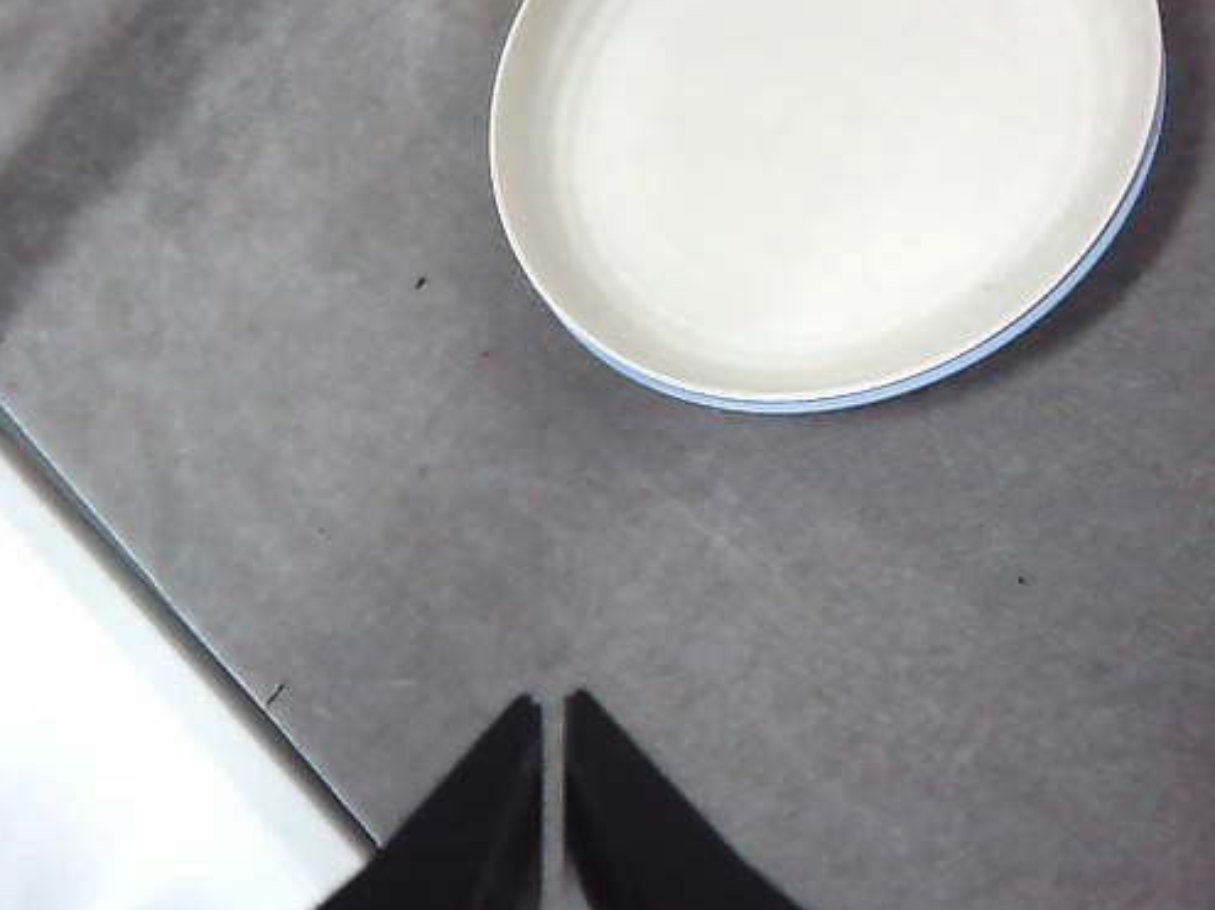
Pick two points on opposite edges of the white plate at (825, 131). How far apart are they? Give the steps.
Actual span ~ 20.2 cm
Edge pixels: (492, 145), (1154, 145)
Apparent span = 1154 - 492 = 662 px
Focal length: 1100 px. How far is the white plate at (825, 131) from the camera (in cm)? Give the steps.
Distance from the camera = focal length * actual span / apparent span = 1100 * 20.2 / 662 = 33.6 cm
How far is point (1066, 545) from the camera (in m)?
0.306
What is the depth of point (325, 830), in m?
0.360
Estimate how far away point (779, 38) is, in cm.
37.7
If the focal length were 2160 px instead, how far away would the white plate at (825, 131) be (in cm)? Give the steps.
Distance from the camera = focal length * actual span / apparent span = 2160 * 20.2 / 662 = 65.9 cm
